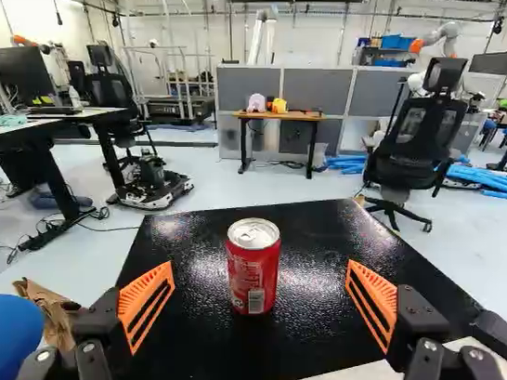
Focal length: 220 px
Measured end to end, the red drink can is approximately 11.4 cm.
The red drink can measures 5.5 cm across.
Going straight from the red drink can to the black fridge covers 10.5 cm.
